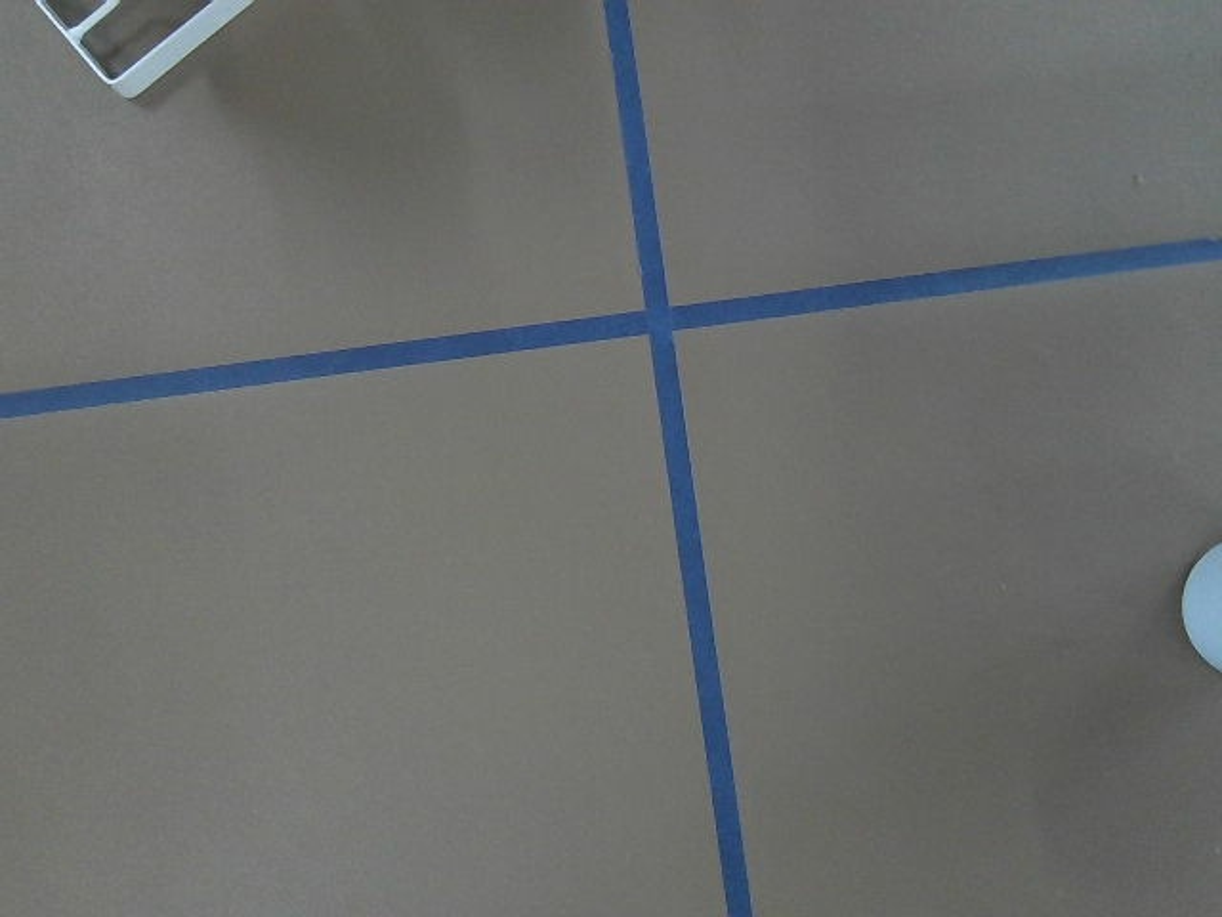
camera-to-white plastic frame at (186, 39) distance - 14 inches.
